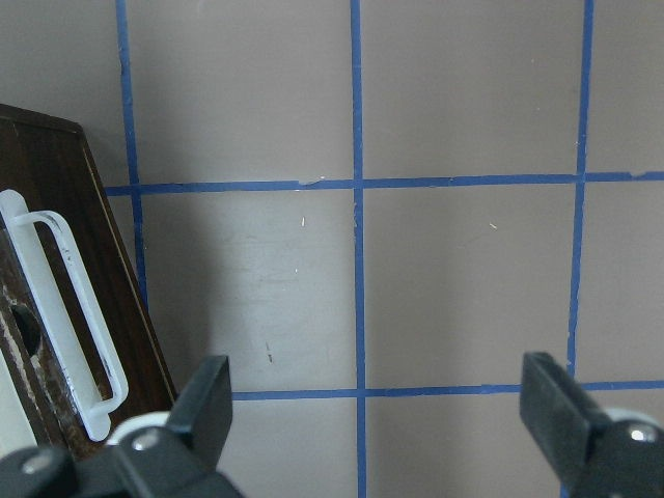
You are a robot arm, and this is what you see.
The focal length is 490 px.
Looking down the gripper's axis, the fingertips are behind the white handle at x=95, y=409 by 7.2 inches.
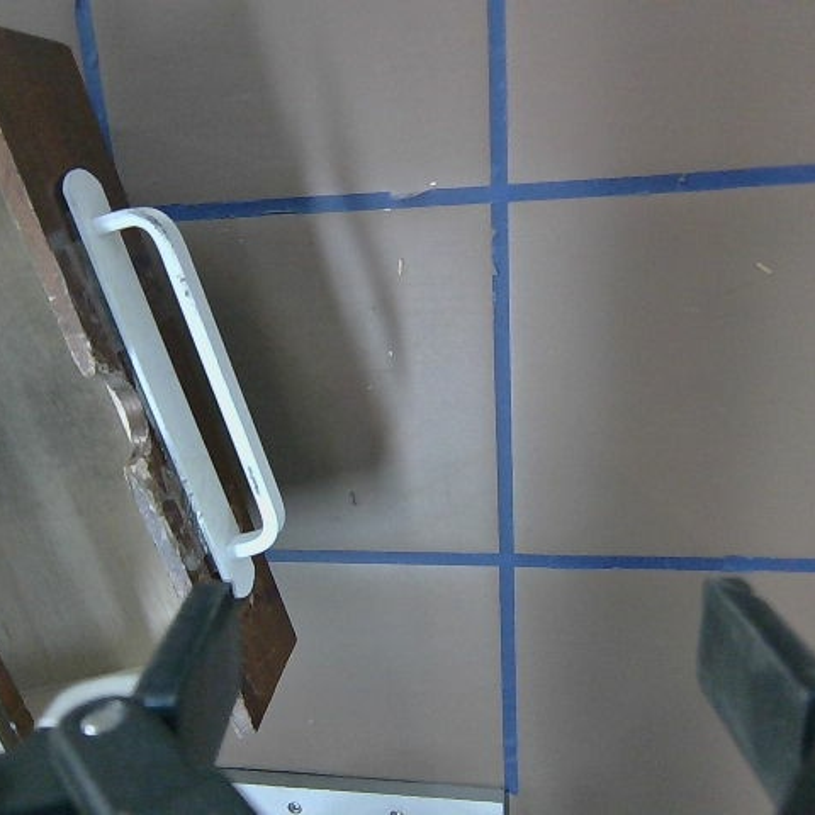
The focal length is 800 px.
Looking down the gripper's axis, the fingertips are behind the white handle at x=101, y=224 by 7.4 inches.
